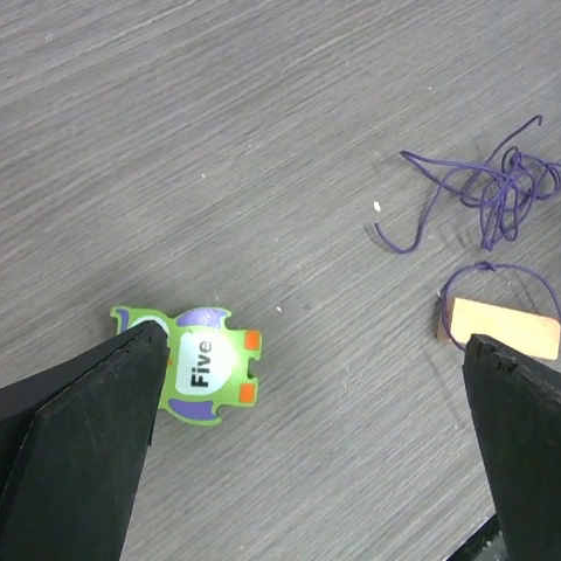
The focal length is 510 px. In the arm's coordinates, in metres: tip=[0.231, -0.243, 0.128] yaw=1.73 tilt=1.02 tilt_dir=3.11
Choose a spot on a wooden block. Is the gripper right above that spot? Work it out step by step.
Wooden block: pixel (530, 332)
Where the gripper would land: (257, 342)
Offset right in the image ≈ 0.161 m
Offset up in the image ≈ 0.006 m
Image right, in the arm's axes = (cos(yaw), sin(yaw)) = (cos(1.73), sin(1.73)) = (-0.159, 0.987)
Image up, in the arm's axes = (-sin(yaw), cos(yaw)) = (-0.987, -0.159)
Move = offset right · image right + offset up · image up = 0.161 · (-0.159, 0.987) + 0.006 · (-0.987, -0.159) = (-0.032, 0.158) m
Goal = tip + move = (0.231, -0.243) + (-0.032, 0.158) = (0.199, -0.085) m
Length of the move = √((-0.032)² + 0.158²) = 0.161 m
Lined up (within 0.02 m)? 0.161 ≥ 0.02, so no
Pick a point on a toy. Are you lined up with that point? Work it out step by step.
Toy: pixel (209, 382)
Where the gripper would land: (257, 342)
Offset right in the image ≈ -0.021 m
Offset up in the image ≈ -0.019 m
Image right, in the arm's axes = (cos(yaw), sin(yaw)) = (cos(1.73), sin(1.73)) = (-0.159, 0.987)
Image up, in the arm's axes = (-sin(yaw), cos(yaw)) = (-0.987, -0.159)
Move = offset right · image right + offset up · image up = -0.021 · (-0.159, 0.987) + (-0.019) · (-0.987, -0.159) = (0.022, -0.018) m
Goal = tip + move = (0.231, -0.243) + (0.022, -0.018) = (0.253, -0.261) m
Length of the move = √(0.022² + (-0.018)²) = 0.028 m
Lined up (within 0.02 m)? 0.028 ≥ 0.02, so no
